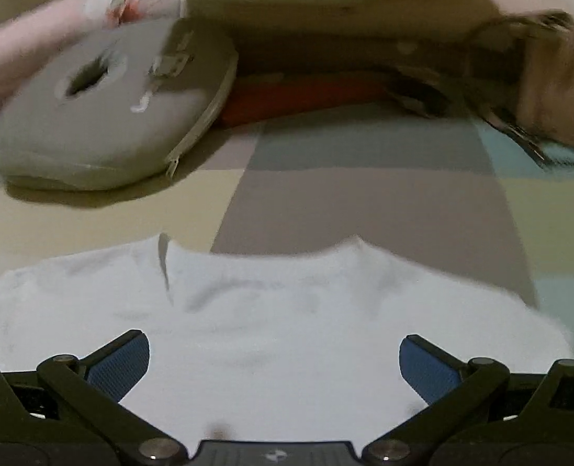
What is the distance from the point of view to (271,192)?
0.34 m

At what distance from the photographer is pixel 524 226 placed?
10.94 inches

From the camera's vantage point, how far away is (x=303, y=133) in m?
0.41

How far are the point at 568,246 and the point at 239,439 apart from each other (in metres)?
0.28

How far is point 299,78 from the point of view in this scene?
0.50 metres

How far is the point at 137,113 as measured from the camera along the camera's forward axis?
14.09 inches

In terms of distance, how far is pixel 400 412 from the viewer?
0.581ft

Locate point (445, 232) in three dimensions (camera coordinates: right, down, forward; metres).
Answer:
(0.121, -0.001, 0.281)

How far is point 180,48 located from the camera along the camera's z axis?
1.389ft

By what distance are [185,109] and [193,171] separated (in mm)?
63

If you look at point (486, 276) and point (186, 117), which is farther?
point (186, 117)

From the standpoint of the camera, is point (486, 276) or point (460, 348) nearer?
point (460, 348)

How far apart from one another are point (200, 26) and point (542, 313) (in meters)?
0.49

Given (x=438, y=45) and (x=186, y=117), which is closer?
(x=186, y=117)

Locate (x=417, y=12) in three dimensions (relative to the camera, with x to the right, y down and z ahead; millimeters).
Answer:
(169, -284, 426)

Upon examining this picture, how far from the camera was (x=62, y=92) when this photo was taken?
400 millimetres

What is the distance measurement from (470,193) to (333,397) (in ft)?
0.72

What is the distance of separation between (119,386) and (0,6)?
2533 millimetres

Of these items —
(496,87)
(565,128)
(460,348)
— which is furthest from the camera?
(496,87)

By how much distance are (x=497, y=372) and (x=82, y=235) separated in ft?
1.14

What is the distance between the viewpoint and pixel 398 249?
0.899 feet

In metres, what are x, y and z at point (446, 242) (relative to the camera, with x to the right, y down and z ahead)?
(0.119, 0.007, 0.274)

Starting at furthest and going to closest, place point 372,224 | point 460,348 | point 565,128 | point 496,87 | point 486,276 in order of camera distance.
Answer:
point 496,87, point 565,128, point 372,224, point 486,276, point 460,348
